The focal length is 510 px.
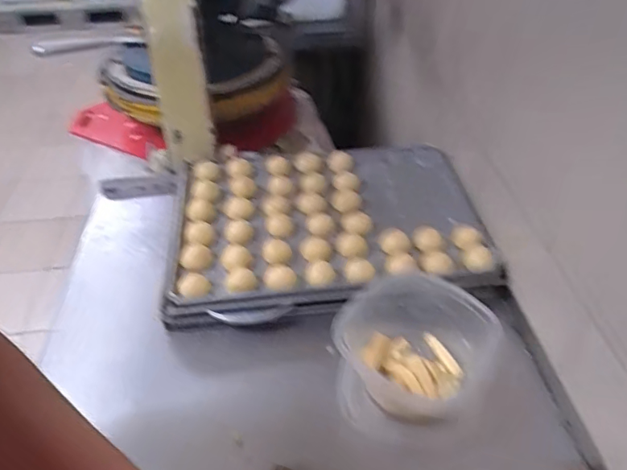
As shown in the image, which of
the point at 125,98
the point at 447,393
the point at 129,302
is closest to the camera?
the point at 447,393

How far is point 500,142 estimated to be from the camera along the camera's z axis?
1.080m

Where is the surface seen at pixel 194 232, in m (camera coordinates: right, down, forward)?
(-0.176, -0.004, 0.763)

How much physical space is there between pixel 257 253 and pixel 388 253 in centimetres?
18.6

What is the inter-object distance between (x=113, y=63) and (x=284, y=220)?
64.4 centimetres

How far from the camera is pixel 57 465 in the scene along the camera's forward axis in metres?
0.337

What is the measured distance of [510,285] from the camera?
702 millimetres

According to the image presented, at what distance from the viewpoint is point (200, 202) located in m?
0.806

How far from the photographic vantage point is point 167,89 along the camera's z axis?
946mm

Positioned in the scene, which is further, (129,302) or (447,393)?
(129,302)

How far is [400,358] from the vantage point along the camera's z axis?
61.1 centimetres

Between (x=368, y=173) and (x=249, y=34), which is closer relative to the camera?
(x=368, y=173)

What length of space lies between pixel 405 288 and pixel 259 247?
0.218 metres

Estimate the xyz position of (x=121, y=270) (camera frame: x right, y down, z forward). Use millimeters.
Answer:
(-289, 54, 784)

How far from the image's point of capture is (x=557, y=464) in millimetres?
514

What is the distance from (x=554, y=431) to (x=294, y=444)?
0.912 feet

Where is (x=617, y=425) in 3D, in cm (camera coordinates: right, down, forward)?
(30.1, 18.8, 50.0)

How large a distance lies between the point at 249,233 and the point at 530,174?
2.181ft

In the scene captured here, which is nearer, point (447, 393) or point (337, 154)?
point (447, 393)

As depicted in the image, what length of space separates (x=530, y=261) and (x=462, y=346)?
0.523ft

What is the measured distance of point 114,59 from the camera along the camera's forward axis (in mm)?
1159

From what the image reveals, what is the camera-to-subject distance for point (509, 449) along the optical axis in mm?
524

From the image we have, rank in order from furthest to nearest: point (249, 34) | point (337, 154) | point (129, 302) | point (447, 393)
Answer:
1. point (249, 34)
2. point (337, 154)
3. point (129, 302)
4. point (447, 393)
